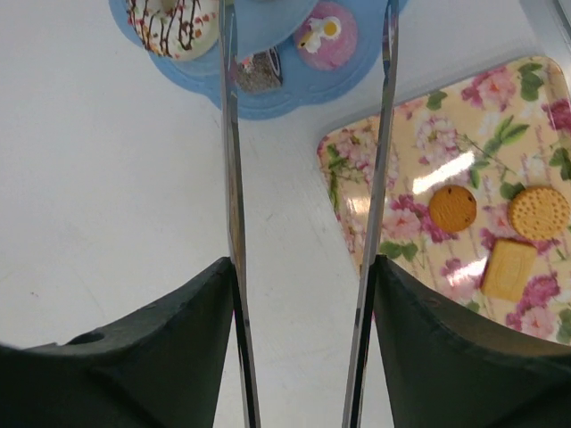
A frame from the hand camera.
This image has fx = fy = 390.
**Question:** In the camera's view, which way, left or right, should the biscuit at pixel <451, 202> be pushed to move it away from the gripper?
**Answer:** right

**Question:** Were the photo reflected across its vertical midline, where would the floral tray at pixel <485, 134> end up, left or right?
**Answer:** left

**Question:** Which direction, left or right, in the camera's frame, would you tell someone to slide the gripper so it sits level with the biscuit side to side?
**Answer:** right

